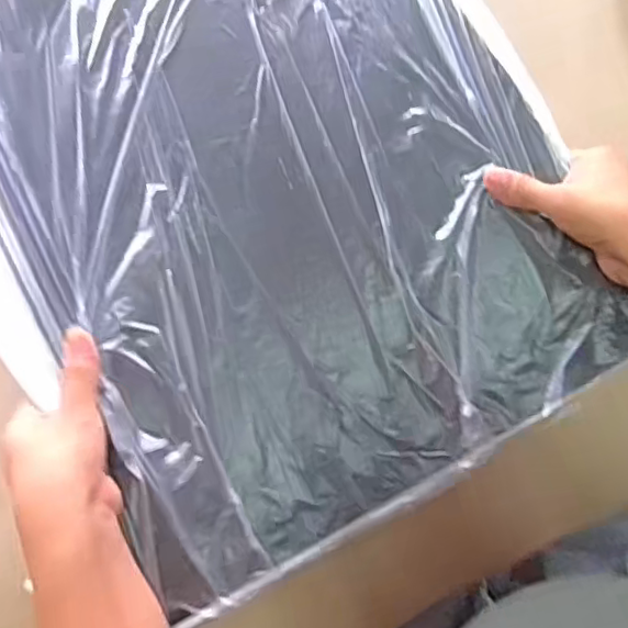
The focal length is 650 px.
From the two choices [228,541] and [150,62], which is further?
[150,62]

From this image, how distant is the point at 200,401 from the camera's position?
0.425m

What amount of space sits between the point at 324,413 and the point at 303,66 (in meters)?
0.251

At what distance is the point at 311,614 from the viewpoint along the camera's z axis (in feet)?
1.604

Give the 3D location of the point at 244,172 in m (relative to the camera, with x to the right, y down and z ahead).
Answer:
(-0.050, -0.103, 0.459)

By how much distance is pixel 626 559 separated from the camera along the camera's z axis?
1.468 feet

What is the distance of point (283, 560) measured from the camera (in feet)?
1.339

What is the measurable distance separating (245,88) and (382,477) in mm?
289

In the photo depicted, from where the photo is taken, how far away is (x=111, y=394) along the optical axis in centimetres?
42.7

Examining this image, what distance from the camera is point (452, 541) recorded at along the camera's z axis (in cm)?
49.1

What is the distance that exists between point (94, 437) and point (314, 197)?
0.203 meters

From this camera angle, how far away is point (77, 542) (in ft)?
1.232

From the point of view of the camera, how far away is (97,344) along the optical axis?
43.6cm

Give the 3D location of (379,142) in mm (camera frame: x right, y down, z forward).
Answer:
(47, -123, 447)

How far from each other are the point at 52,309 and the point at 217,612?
0.212m

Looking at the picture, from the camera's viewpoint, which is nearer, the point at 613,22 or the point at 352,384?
the point at 352,384

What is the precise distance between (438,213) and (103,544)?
0.917 feet

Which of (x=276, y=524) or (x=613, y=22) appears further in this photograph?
(x=613, y=22)

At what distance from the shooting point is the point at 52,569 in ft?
1.209

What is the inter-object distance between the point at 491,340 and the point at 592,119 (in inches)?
9.40

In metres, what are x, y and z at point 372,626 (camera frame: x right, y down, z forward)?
(0.043, 0.215, 0.495)
